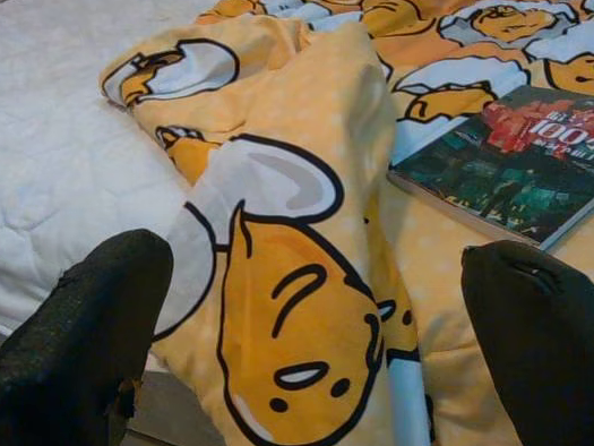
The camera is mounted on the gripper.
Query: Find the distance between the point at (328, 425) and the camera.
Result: 0.247 meters
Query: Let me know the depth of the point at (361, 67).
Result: 0.363 meters
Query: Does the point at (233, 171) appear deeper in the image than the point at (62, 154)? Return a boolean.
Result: false
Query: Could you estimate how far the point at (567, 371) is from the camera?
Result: 0.070 meters
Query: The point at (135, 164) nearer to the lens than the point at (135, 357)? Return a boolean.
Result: false
